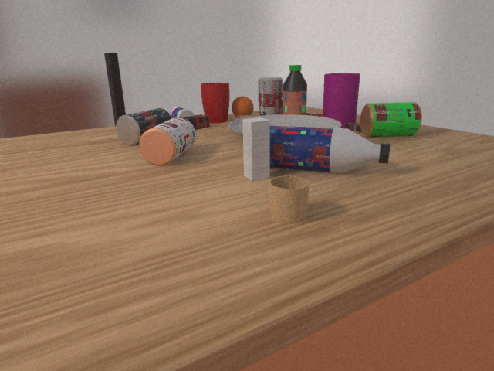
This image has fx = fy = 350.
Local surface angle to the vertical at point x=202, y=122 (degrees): 0
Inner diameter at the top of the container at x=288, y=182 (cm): 4.1
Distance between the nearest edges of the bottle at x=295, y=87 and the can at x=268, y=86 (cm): 2.1
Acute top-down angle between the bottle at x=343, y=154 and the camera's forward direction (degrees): 71
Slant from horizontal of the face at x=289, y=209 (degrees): 87
